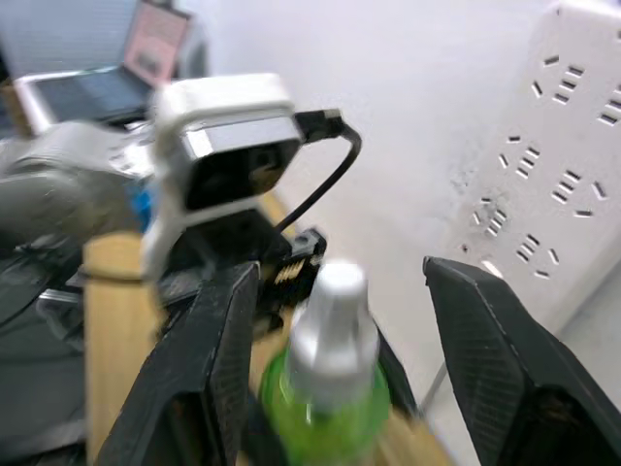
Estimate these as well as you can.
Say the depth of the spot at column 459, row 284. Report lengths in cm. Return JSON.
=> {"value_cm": 8.4}
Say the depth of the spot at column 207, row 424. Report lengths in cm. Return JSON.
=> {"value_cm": 6.1}
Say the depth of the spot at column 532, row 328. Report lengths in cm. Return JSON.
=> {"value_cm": 6.7}
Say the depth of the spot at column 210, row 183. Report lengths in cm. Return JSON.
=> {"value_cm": 13.8}
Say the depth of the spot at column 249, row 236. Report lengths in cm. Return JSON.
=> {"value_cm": 16.9}
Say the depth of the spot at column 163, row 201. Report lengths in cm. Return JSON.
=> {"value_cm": 15.5}
